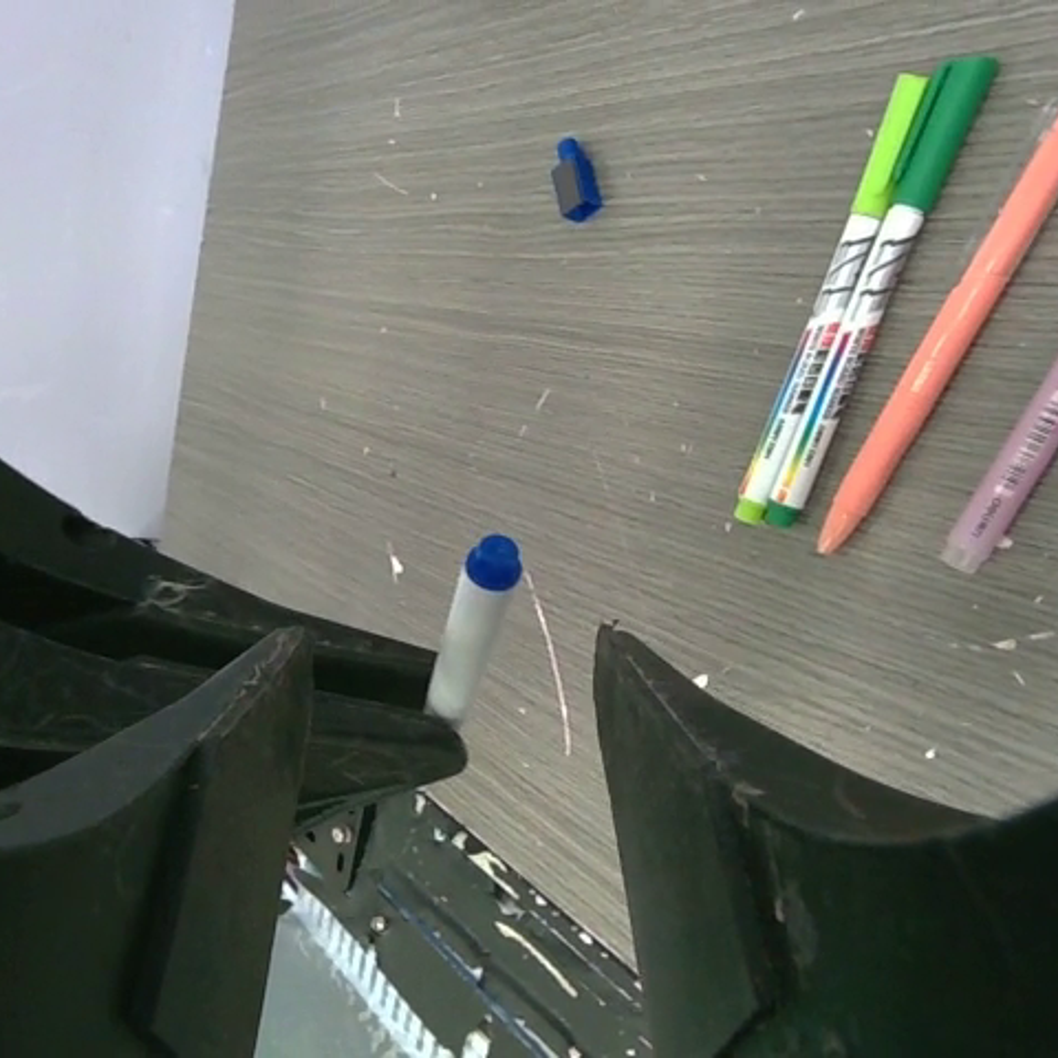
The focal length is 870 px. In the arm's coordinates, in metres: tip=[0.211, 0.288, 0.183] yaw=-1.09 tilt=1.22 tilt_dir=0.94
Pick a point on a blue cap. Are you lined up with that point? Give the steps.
Blue cap: pixel (497, 567)
Where the gripper would land, going straight down: (888, 643)
Gap right in the image ≈ 0.013 m, after correcting for the viewing angle (in raw pixels, the point is left of the landing spot)
Gap up in the image ≈ 0.012 m
Image right, in the arm's axes = (cos(yaw), sin(yaw)) = (cos(-1.09), sin(-1.09)) = (0.462, -0.887)
Image up, in the arm's axes = (-sin(yaw), cos(yaw)) = (0.887, 0.462)
Move = gap right * image right + gap up * image up = 0.013 * (0.462, -0.887) + 0.012 * (0.887, 0.462) = (0.017, -0.006) m
New position = tip + move = (0.211, 0.288) + (0.017, -0.006) = (0.228, 0.282) m
Distance to move = sqrt(0.017^2 + (-0.006)^2) = 0.018 m
Lined up (within 0.02 m)? 0.018 < 0.02, so yes
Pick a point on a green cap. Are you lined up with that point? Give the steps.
Green cap: pixel (957, 89)
Where the gripper would land, going straight down: (888, 643)
Gap right in the image ≈ 0.037 m
Gap up in the image ≈ 0.152 m
Image right, in the arm's axes = (cos(yaw), sin(yaw)) = (cos(-1.09), sin(-1.09)) = (0.462, -0.887)
Image up, in the arm's axes = (-sin(yaw), cos(yaw)) = (0.887, 0.462)
Move = gap right * image right + gap up * image up = 0.037 * (0.462, -0.887) + 0.152 * (0.887, 0.462) = (0.152, 0.037) m
New position = tip + move = (0.211, 0.288) + (0.152, 0.037) = (0.363, 0.325) m
Distance to move = sqrt(0.152^2 + 0.037^2) = 0.156 m
Lined up (within 0.02 m)? 0.156 >= 0.02, so no
